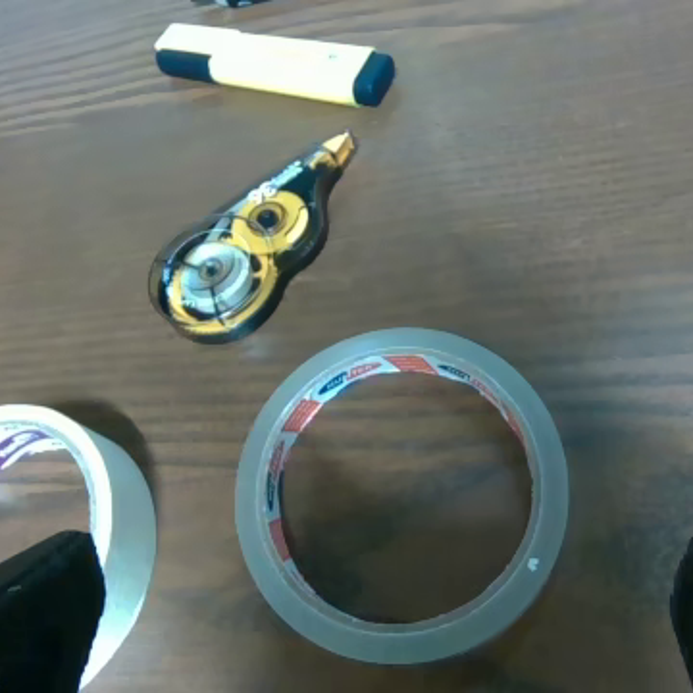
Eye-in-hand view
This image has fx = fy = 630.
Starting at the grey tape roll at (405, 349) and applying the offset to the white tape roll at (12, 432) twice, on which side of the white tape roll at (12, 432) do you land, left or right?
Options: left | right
left
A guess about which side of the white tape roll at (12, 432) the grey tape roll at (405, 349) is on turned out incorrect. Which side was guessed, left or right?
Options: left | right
left
